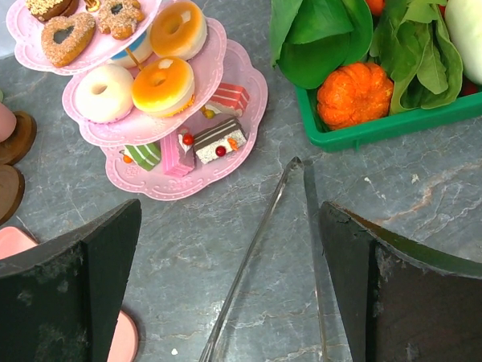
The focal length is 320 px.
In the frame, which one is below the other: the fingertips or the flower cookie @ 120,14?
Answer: The fingertips.
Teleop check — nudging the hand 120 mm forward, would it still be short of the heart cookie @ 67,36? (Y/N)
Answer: Y.
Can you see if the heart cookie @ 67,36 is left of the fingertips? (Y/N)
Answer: Y.
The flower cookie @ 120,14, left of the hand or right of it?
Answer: left
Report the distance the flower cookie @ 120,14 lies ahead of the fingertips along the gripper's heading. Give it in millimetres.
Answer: 178
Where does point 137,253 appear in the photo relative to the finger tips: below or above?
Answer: Below.
